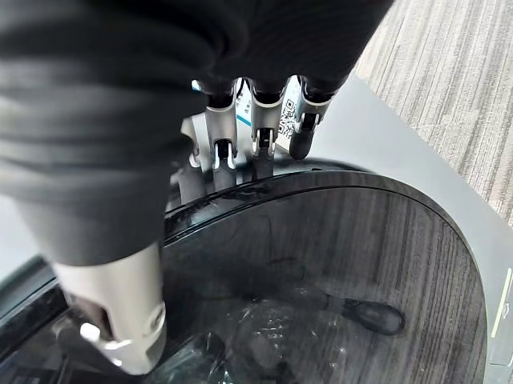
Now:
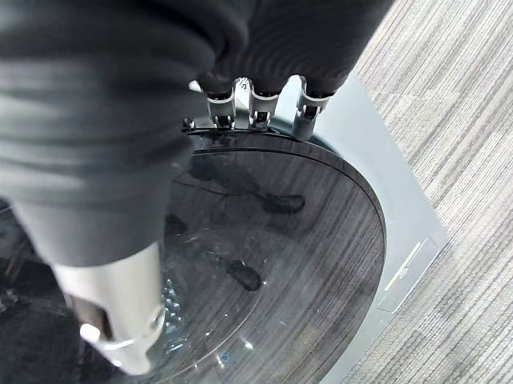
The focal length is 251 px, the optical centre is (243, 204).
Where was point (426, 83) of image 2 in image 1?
[440, 111]
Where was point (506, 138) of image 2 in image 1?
out of view
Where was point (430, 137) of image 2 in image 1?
[466, 157]
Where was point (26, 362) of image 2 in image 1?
out of view
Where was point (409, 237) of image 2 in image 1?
[494, 263]
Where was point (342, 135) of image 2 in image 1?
[391, 171]
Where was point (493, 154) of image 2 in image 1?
out of view
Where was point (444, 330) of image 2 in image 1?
out of view
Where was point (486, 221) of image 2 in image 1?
out of view
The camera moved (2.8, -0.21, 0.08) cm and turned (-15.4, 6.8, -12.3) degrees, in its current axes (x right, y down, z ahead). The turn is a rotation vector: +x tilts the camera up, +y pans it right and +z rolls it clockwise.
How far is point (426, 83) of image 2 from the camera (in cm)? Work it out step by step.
Match in image 1: (440, 111)
Lens distortion: small
Corrected for the turn = (440, 111) rotated by (15.4, -6.8, 12.3) degrees = (437, 83)
Shift in x = 437 - 426 = 11 px
Pixels from centre = 437 - 243 = 194 px
Depth = (focal length * move right - pixels from centre * move ahead) / shift = (251 * 2.8 - 194 * 0.08) / 11 = (702.8 - 15.52) / 11 = 687.28 / 11 = 62.5 cm
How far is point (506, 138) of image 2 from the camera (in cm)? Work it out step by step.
Match in image 1: out of view, so can't triangulate
Depth ≈ 48.4 cm
